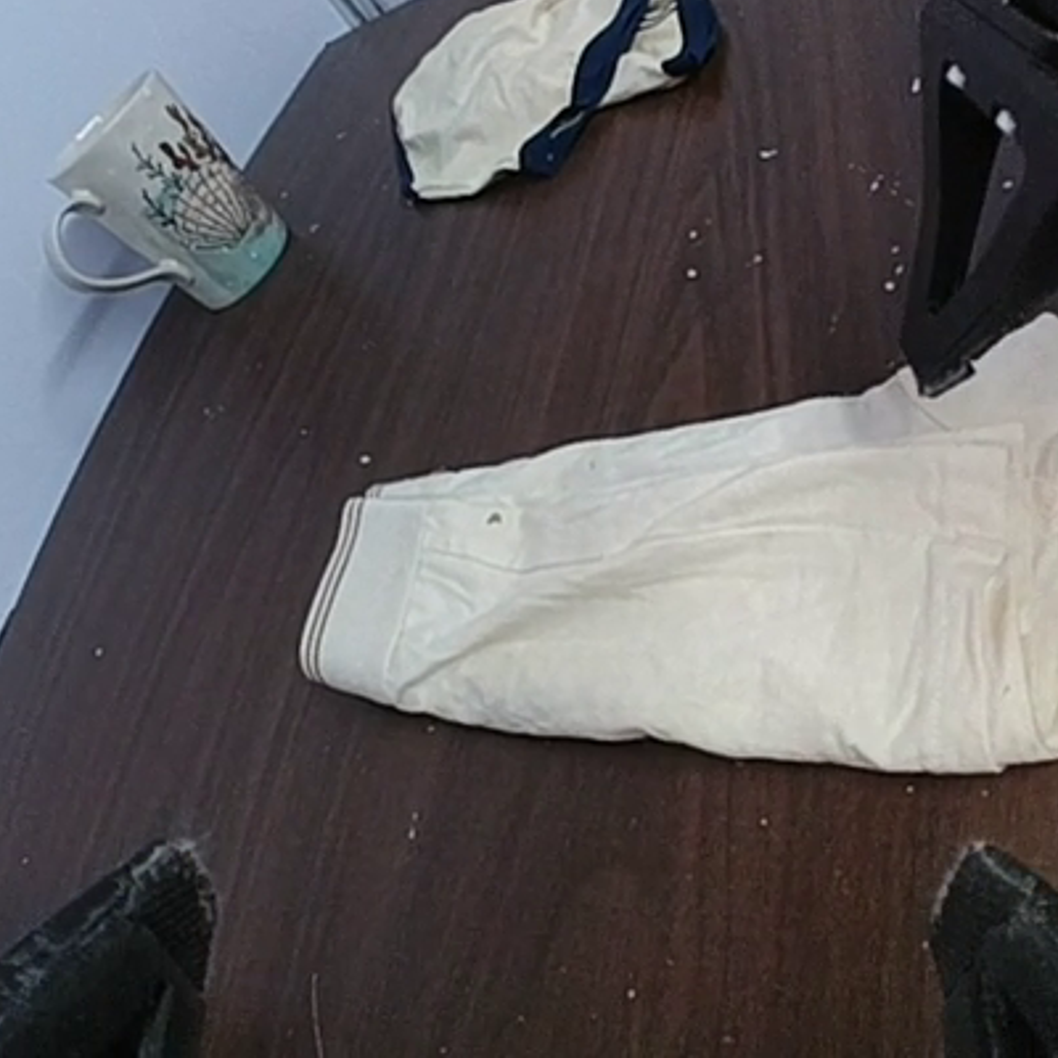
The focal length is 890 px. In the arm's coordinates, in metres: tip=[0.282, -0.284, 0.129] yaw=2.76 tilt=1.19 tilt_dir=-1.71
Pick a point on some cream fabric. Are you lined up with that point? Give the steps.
Cream fabric: at (868, 580)
Spot straight below the gripper: (835, 977)
Gap right in the image ≈ 0.025 m
Gap up in the image ≈ 0.089 m
Image right, in the arm's axes = (cos(yaw), sin(yaw)) = (cos(2.76), sin(2.76)) = (-0.928, 0.372)
Image up, in the arm's axes = (-sin(yaw), cos(yaw)) = (-0.372, -0.928)
Move = gap right × image right + gap up × image up = 0.025 × (-0.928, 0.372) + 0.089 × (-0.372, -0.928) = (-0.056, -0.073) m
Target = tip + move = (0.282, -0.284) + (-0.056, -0.073) = (0.226, -0.357) m
Length of the move = √((-0.056)² + (-0.073)²) = 0.092 m
Lined up (within 0.02 m)? 0.092 ≥ 0.02, so no
